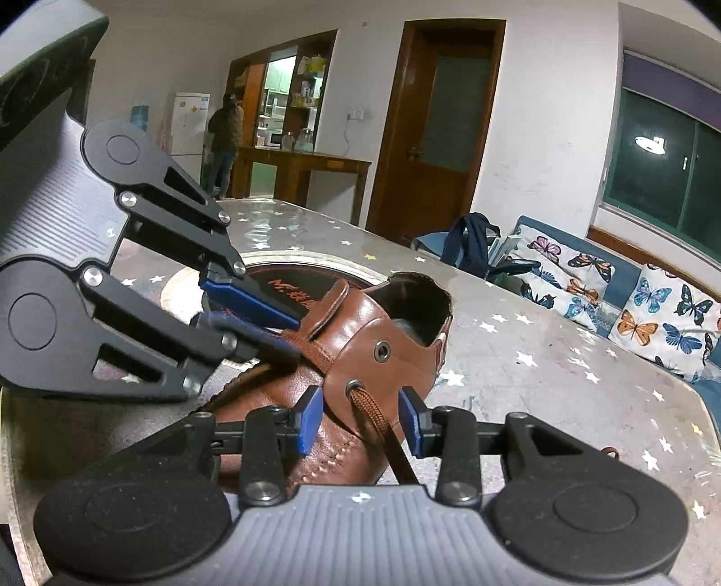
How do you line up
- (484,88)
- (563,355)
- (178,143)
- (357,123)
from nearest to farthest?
(563,355) < (484,88) < (357,123) < (178,143)

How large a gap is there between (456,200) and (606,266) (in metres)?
1.26

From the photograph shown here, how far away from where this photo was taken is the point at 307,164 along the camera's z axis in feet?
6.90

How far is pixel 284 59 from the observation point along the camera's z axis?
10.931ft

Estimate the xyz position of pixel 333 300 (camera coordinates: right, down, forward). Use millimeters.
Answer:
(-16, -7, 189)

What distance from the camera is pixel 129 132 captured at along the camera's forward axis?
102 mm

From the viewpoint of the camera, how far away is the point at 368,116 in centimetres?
239.1

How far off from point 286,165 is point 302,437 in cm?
227.7

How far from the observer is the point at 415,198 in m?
2.57

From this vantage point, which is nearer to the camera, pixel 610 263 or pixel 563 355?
pixel 563 355

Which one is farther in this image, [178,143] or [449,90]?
[178,143]

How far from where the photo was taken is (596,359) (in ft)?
1.25

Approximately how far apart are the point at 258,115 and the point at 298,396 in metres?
4.72

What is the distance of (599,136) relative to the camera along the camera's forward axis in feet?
4.43

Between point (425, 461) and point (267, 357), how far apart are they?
0.13 meters

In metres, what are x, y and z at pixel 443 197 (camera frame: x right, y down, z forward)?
(0.630, -0.885, 2.401)

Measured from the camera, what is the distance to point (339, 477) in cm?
14.9

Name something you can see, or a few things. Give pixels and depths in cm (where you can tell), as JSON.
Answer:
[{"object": "butterfly cushions", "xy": [666, 315]}, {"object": "person", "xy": [225, 135]}, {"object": "lace", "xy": [376, 428]}, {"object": "brown leather shoe", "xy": [360, 342], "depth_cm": 17.9}, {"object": "eyelet", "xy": [354, 385], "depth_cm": 17.0}, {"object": "star-speckled table", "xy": [540, 374], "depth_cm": 33.0}]
